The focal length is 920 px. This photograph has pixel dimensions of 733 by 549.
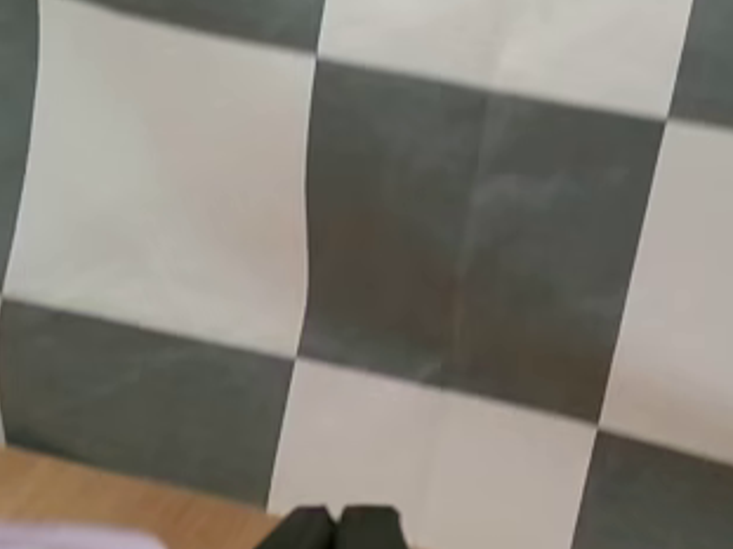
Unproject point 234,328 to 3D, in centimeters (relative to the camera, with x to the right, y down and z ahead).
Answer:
(-6.6, 2.8, 47.2)

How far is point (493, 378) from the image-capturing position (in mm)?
442

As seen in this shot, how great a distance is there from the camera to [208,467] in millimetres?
481

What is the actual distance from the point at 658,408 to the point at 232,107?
0.804ft

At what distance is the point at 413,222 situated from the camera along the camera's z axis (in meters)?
0.426

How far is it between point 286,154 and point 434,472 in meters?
0.174

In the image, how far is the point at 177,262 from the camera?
1.544 ft

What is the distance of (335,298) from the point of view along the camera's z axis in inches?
17.89

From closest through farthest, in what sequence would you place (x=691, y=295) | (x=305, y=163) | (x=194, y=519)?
(x=691, y=295), (x=305, y=163), (x=194, y=519)

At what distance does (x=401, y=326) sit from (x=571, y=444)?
0.101m

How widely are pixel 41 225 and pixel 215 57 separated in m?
0.133

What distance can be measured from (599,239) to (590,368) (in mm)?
64

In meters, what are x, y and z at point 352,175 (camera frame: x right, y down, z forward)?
(-0.006, -0.046, 0.427)

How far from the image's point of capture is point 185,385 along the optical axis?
0.480 metres

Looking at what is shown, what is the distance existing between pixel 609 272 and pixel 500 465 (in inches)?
4.54

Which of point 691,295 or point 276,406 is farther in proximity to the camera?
point 276,406

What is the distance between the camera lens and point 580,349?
1.383ft

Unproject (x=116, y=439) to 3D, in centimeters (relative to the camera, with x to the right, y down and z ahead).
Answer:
(-13.0, 8.7, 49.0)

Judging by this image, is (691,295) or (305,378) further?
(305,378)

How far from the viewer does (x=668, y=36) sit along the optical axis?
0.378 m

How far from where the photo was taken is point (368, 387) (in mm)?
462

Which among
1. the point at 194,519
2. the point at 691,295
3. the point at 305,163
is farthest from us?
the point at 194,519

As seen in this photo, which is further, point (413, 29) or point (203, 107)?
point (203, 107)
